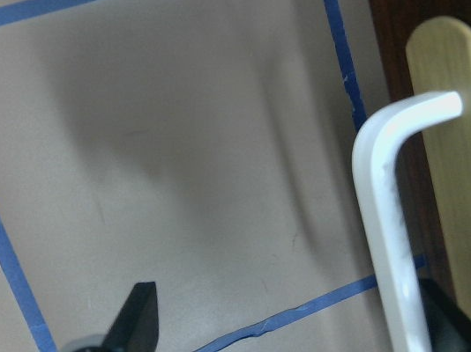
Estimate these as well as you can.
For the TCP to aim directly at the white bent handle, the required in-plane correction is 4 cm to the right and 6 cm up.
